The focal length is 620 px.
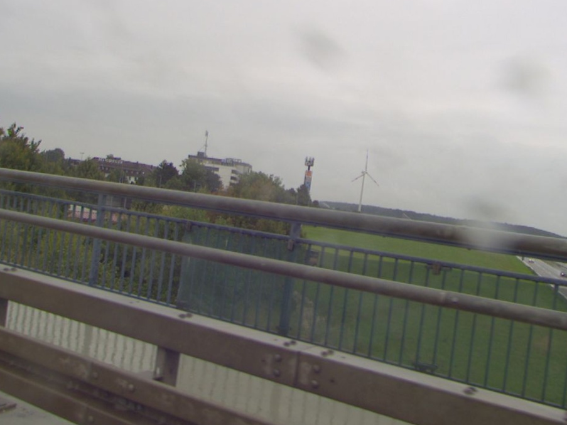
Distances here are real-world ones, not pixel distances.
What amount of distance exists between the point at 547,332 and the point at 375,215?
2556 mm

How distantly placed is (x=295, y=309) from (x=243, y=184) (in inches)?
2078

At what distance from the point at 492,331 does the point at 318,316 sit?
4.72 feet

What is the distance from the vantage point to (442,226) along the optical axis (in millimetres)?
2492

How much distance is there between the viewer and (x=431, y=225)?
251 centimetres

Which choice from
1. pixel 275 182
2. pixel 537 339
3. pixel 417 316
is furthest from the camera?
pixel 275 182

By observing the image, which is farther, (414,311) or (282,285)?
(282,285)

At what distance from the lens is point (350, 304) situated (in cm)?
532

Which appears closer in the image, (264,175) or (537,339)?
(537,339)

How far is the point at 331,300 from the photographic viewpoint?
5.42m

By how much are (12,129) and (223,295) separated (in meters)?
52.6

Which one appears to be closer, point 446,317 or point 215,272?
point 446,317

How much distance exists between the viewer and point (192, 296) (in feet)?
20.0

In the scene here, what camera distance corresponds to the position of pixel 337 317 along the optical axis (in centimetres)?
539

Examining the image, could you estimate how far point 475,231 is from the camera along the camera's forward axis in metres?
2.39

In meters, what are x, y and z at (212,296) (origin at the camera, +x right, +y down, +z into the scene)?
(-0.70, 0.79, 6.02)

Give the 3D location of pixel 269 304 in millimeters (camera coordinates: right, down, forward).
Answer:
(-138, 808, 5677)

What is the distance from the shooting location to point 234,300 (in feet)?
19.3

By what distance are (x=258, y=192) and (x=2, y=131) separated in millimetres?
22683

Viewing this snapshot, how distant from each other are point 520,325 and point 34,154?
4204 centimetres

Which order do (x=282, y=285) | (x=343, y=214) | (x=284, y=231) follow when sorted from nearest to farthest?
(x=343, y=214) < (x=282, y=285) < (x=284, y=231)

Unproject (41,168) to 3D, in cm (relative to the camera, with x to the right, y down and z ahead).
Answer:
(-1669, -291, 4200)

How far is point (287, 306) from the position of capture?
5.57 m
